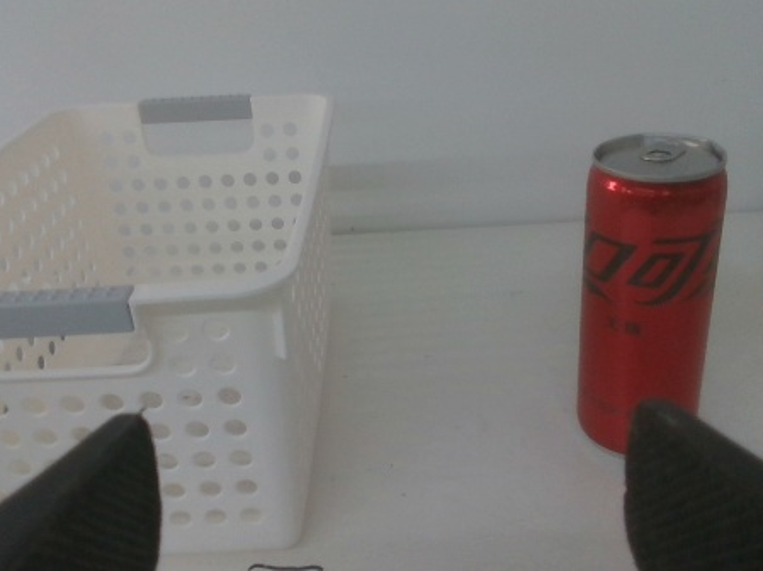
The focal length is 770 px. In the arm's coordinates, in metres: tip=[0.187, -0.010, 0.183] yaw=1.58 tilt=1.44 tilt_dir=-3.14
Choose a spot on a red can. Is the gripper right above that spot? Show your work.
Red can: at (656, 187)
Going straight down, the gripper lands: below the image
Error right in the image: about 0.110 m
Error up in the image: about 0.187 m
Image right, in the arm's axes = (cos(yaw), sin(yaw)) = (cos(1.58), sin(1.58)) = (-0.009, 1.000)
Image up, in the arm's axes = (-sin(yaw), cos(yaw)) = (-1.000, -0.009)
Move = error right * image right + error up * image up = 0.110 * (-0.009, 1.000) + 0.187 * (-1.000, -0.009) = (-0.188, 0.108) m
New position = tip + move = (0.187, -0.010) + (-0.188, 0.108) = (-0.001, 0.098) m
Distance to move = sqrt((-0.188)^2 + 0.108^2) = 0.217 m
Lined up (within 0.02 m)? 0.217 >= 0.02, so no
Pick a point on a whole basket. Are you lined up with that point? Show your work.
Whole basket: at (165, 265)
Going straight down, the gripper lands: below the image
Error right in the image: about -0.143 m
Error up in the image: about 0.382 m
Image right, in the arm's axes = (cos(yaw), sin(yaw)) = (cos(1.58), sin(1.58)) = (-0.009, 1.000)
Image up, in the arm's axes = (-sin(yaw), cos(yaw)) = (-1.000, -0.009)
Move = error right * image right + error up * image up = -0.143 * (-0.009, 1.000) + 0.382 * (-1.000, -0.009) = (-0.381, -0.146) m
New position = tip + move = (0.187, -0.010) + (-0.381, -0.146) = (-0.194, -0.156) m
Distance to move = sqrt((-0.381)^2 + (-0.146)^2) = 0.408 m
Lined up (within 0.02 m)? 0.408 >= 0.02, so no
